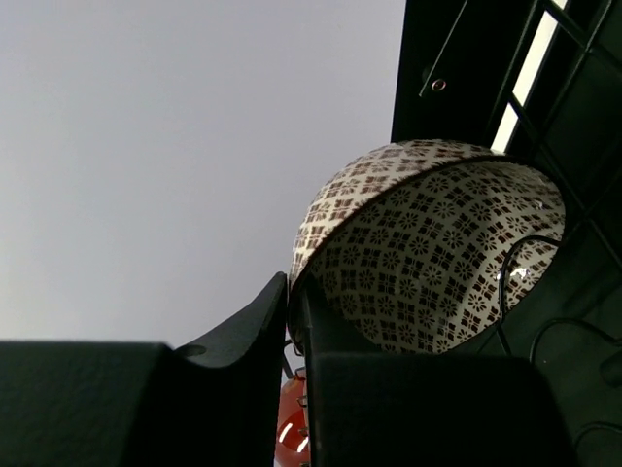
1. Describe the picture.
Dark gripper fingers are at a patterned bowl tilted on its side, with a black wire grid and cables on the right and a plain pale grey area on the left.
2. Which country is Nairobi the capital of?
Kenya
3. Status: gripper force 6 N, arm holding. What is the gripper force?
6 N
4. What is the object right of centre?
A patterned bowl
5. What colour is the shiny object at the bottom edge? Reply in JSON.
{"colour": "red-orange"}
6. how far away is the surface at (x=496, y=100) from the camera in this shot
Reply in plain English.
Roughly 163 millimetres from the viewpoint.
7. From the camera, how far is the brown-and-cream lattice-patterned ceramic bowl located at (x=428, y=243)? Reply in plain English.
191 millimetres or so.
